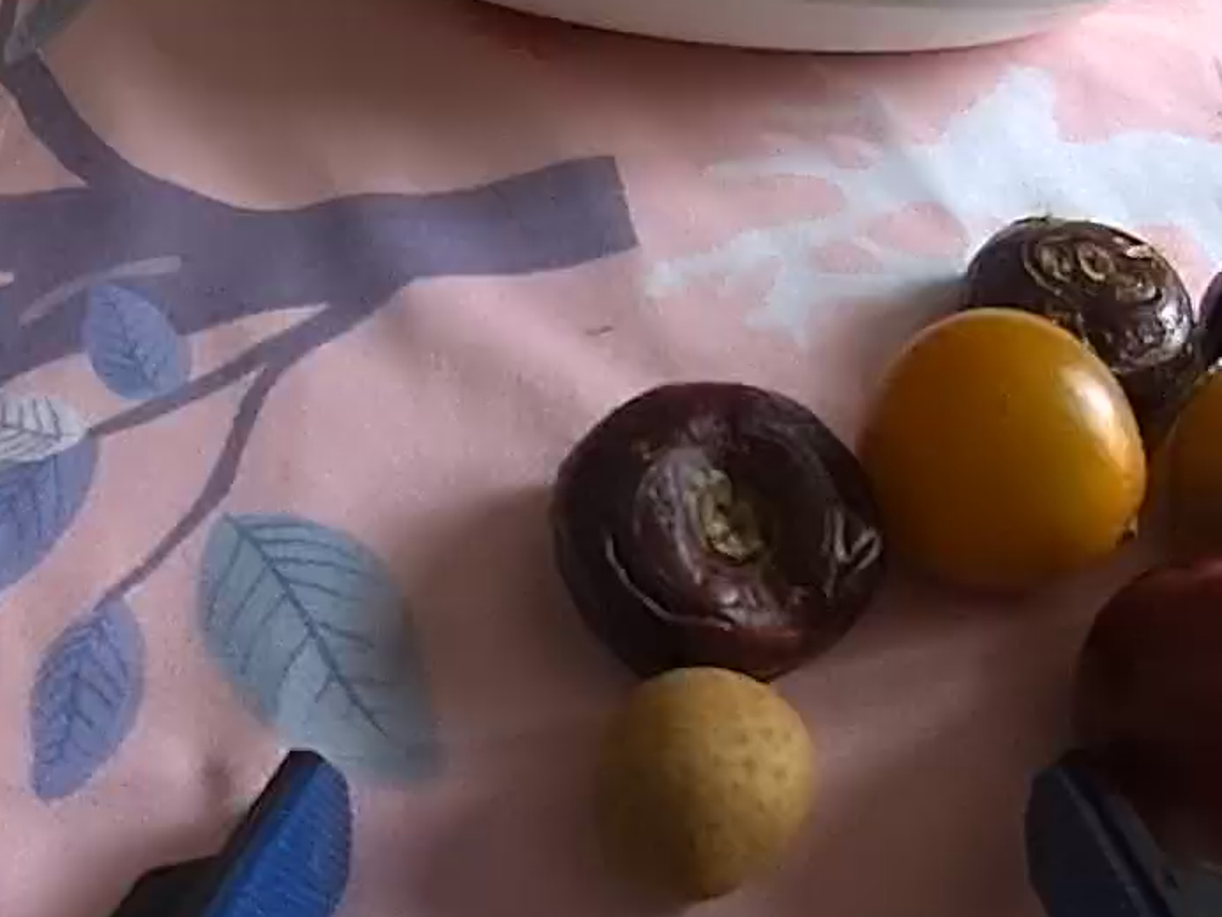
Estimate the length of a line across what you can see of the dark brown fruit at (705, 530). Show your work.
True size ≈ 4.0 cm
Endpoints: (551, 530), (880, 530)
Apparent size = 880 − 551 = 329 px
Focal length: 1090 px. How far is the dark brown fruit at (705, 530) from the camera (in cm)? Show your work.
Depth = focal length × true size / apparent size = 1090 × 4.0 / 329 = 13.3 cm
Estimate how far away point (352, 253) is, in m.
0.170
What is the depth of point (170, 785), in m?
0.120
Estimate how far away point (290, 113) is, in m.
0.188
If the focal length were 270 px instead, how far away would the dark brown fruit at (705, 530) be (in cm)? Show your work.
Depth = focal length × true size / apparent size = 270 × 4.0 / 329 = 3.3 cm
